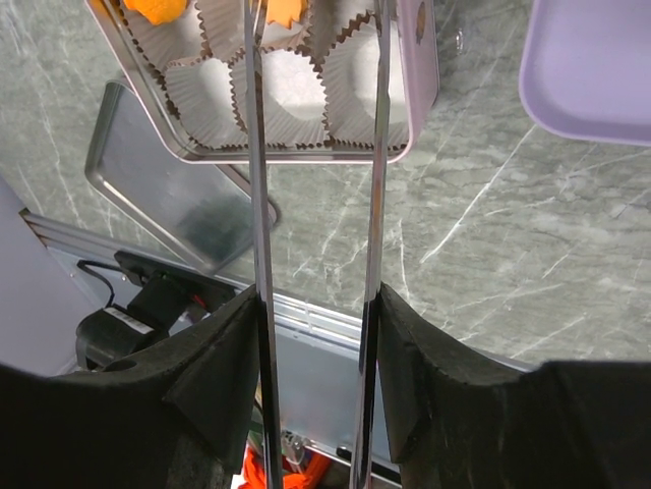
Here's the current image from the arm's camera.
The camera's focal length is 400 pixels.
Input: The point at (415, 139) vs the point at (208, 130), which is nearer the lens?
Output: the point at (415, 139)
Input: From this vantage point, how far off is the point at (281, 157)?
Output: around 25.6cm
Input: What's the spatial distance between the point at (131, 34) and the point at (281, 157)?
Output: around 12.2cm
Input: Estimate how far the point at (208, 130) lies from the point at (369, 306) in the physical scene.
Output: around 22.8cm
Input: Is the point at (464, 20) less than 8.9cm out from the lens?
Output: nope
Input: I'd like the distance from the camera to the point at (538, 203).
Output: around 26.2cm
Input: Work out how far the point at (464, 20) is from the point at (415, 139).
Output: around 6.7cm
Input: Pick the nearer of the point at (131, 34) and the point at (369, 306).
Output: the point at (369, 306)
